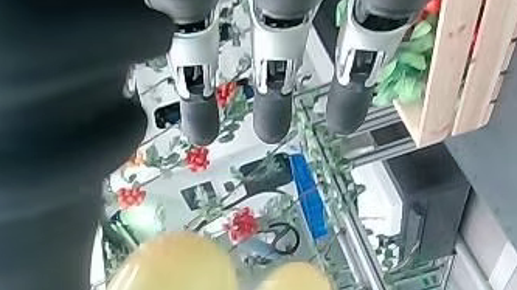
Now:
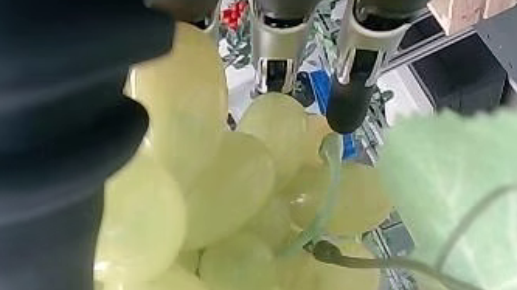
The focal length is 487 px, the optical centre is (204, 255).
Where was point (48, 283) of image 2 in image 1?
on the gripper
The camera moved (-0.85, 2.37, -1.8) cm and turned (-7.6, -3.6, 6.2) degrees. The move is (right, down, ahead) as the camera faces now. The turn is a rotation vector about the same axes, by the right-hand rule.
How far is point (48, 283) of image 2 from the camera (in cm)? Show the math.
Same point in image 1: it moves with the camera, so can't triangulate
Estimated depth ~ 6.4 cm
